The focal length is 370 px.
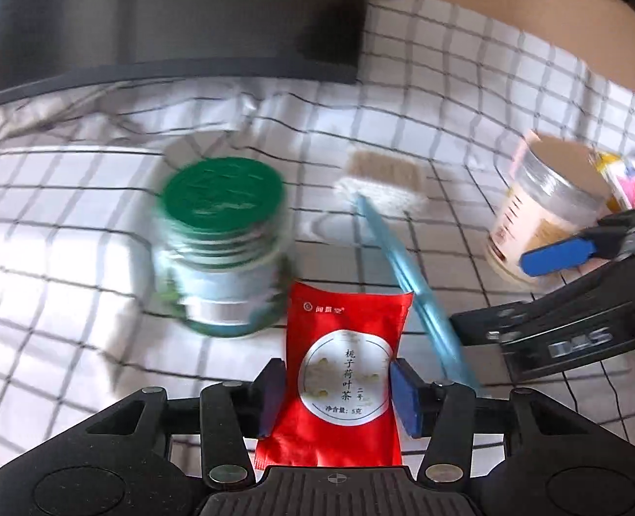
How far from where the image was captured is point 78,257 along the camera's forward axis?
0.202 meters

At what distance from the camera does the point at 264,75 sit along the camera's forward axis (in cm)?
29.4

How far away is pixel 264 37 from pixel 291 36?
0.077 ft

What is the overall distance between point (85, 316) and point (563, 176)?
1.055ft

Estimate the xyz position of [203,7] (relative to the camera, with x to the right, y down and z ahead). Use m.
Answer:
(-0.102, -0.221, 0.252)

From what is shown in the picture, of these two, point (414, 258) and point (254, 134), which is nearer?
point (414, 258)

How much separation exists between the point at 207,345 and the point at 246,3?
27.4cm

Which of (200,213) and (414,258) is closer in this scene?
(200,213)

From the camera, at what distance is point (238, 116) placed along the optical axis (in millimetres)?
351

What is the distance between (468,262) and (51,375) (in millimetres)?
310

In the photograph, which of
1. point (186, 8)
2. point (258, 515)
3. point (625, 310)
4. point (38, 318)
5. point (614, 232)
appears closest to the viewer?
point (258, 515)

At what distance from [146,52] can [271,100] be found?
144 mm

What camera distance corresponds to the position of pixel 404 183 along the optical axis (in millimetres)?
309

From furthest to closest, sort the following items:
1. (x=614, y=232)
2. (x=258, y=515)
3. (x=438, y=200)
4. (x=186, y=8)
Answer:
(x=438, y=200), (x=186, y=8), (x=614, y=232), (x=258, y=515)

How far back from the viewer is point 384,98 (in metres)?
0.368

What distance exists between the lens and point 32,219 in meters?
0.212

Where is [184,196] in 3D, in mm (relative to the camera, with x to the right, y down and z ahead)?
(-63, -30, 163)

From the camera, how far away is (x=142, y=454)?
0.061 metres

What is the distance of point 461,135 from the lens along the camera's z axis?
38.7 centimetres

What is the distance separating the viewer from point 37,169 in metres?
0.240

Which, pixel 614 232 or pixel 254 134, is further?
pixel 254 134

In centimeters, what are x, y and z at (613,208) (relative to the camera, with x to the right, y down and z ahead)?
(31.8, -6.1, 29.6)

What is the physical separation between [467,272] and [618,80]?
0.454m
